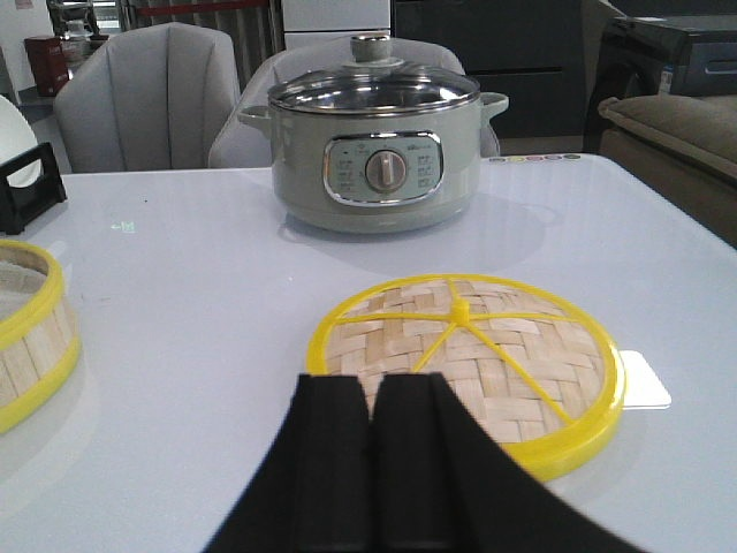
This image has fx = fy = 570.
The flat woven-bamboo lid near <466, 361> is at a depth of 36 centimeters.
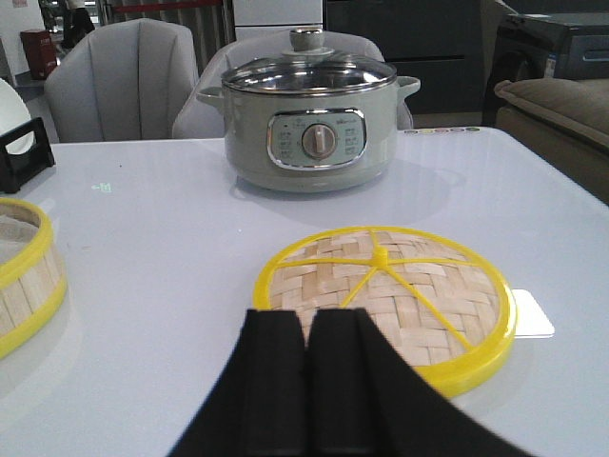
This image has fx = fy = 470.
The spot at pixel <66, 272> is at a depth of 48 centimeters.
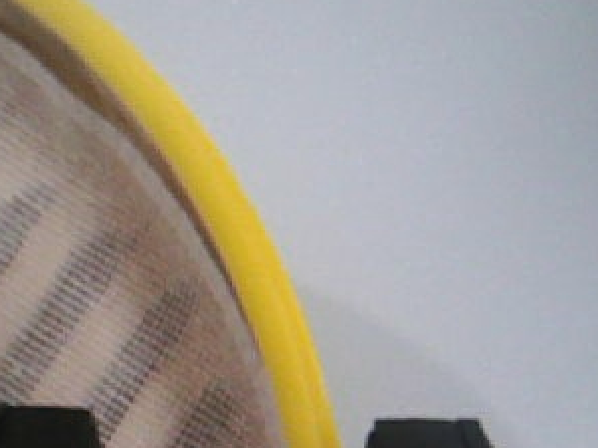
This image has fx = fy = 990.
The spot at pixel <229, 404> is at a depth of 20 centimeters.
